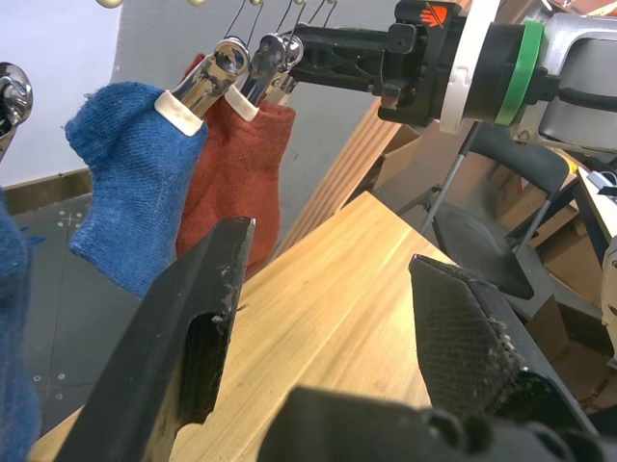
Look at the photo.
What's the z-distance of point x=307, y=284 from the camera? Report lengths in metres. Around 0.442 m
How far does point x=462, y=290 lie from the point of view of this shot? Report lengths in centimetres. Around 7.7 cm
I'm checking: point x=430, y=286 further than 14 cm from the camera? No
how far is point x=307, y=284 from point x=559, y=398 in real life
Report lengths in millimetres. Around 388 mm
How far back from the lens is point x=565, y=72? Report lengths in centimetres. Around 16.4 cm
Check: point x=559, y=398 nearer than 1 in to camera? No
